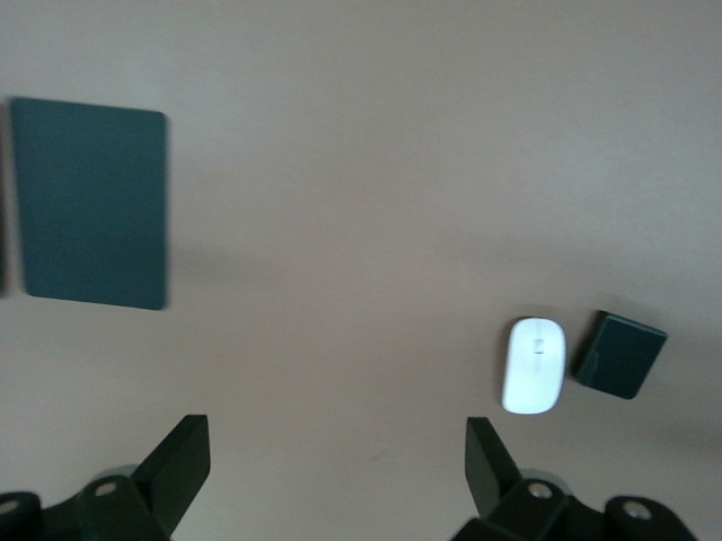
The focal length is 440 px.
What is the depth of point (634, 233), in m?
0.449
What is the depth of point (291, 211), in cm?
45.1
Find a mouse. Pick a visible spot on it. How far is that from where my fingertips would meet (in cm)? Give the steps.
Where the fingertips would meet: at (337, 440), depth ≈ 16.4 cm
Mouse: at (533, 365), depth ≈ 45.9 cm
Forward = object depth − fingertip depth = 45.9 − 16.4 = 29.5 cm
Right of the fingertips ≈ 18.8 cm
Down from the fingertips ≈ 3.3 cm
Distance = √(forward² + right² + down²) = √(29.5² + 18.8² + 3.3²) = 35.1 cm
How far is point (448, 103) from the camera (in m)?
0.423
